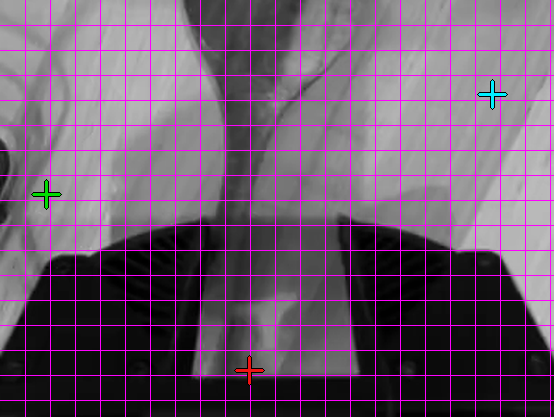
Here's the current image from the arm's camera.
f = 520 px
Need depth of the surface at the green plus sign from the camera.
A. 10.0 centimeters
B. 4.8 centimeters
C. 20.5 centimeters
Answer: C
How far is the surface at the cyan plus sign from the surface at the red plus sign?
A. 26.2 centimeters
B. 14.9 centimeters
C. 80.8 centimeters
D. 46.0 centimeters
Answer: B
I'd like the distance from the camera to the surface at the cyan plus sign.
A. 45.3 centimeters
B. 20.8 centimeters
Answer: B
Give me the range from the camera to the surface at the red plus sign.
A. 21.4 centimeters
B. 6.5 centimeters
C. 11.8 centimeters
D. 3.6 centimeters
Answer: A
